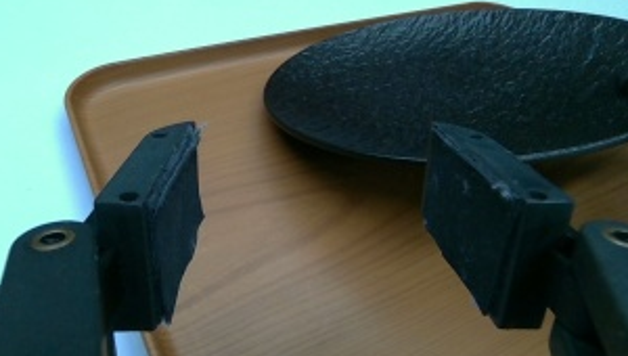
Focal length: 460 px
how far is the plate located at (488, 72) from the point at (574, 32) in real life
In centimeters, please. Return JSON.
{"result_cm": 5.6}
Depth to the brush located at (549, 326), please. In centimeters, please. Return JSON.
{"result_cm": null}
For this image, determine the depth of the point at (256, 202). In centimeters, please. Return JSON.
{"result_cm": 21.7}
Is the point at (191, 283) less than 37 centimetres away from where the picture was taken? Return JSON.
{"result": true}
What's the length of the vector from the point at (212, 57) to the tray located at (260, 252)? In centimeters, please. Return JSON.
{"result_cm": 15.8}
